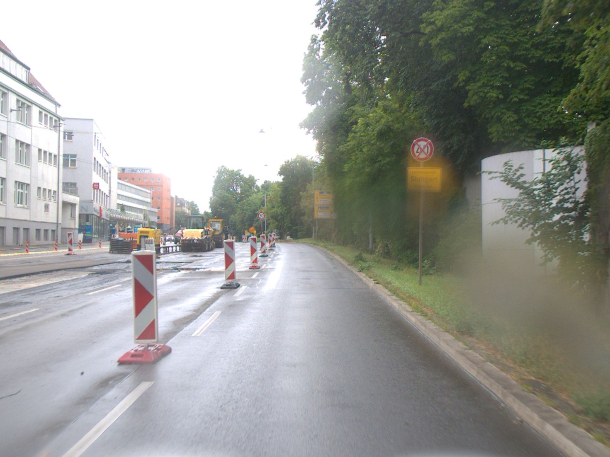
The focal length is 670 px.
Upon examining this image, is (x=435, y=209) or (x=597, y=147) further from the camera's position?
(x=435, y=209)

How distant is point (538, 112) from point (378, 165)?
8858mm

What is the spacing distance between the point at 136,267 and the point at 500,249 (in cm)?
1632

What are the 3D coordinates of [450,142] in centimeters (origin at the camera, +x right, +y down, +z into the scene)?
(590, -332, 2707)

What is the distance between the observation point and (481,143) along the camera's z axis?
26.3 metres

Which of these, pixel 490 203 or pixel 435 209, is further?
pixel 435 209

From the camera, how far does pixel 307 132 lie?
66.1 meters

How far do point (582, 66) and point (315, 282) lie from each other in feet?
30.7

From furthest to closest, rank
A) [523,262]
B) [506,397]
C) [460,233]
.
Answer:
[460,233] > [523,262] > [506,397]

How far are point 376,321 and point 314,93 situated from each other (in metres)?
58.0

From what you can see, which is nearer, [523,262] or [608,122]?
[608,122]

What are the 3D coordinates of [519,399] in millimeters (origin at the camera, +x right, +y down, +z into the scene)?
(1926, 1463, 5975)

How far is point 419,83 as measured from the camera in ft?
86.0

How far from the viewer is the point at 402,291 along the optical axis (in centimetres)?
1564

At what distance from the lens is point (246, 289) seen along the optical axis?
17494 mm

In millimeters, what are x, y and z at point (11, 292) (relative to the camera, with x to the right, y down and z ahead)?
(-7245, 1506, 16668)

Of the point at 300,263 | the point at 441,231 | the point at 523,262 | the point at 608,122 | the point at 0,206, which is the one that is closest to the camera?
the point at 608,122

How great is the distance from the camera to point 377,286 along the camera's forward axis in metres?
17.5

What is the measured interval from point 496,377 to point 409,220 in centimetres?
2266

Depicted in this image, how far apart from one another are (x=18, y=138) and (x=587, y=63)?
197 ft

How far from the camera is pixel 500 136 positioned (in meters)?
25.9

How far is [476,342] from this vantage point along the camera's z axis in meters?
8.69

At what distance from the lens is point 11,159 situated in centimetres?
6211
